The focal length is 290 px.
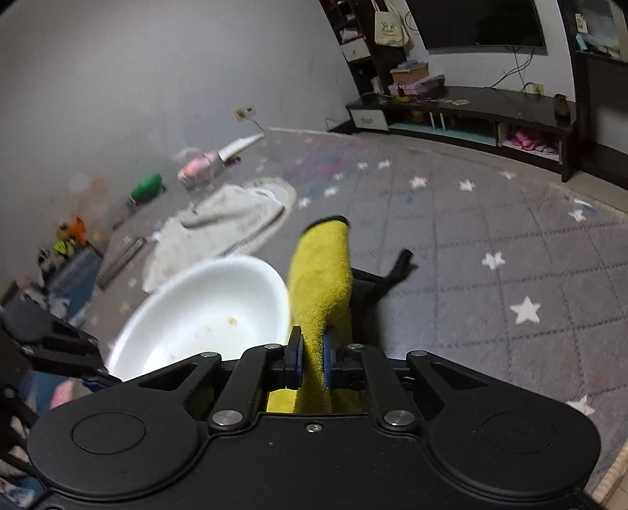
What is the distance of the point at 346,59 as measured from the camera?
2.235 metres

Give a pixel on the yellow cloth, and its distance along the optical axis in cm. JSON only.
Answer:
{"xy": [320, 283], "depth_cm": 15.4}

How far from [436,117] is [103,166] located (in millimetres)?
2501

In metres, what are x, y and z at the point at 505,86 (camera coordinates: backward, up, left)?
(-1.521, 1.262, -1.397)

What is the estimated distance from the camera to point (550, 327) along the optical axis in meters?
0.154

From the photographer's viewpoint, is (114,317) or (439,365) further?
(114,317)

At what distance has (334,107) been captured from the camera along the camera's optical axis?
2.461 metres

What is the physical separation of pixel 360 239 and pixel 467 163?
196 mm

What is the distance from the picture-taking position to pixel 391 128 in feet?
7.171

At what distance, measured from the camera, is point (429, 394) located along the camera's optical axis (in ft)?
0.216

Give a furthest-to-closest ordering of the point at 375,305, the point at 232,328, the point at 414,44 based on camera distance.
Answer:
the point at 414,44
the point at 232,328
the point at 375,305

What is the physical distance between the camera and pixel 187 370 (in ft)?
0.258

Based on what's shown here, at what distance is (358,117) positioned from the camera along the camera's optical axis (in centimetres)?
241.3

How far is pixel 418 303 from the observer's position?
22.3cm

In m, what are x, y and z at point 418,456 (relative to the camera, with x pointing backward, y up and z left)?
(-0.041, -0.035, -0.019)

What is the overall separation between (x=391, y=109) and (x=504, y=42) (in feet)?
3.585

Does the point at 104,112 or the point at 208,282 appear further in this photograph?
the point at 104,112

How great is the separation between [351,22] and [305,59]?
0.545m
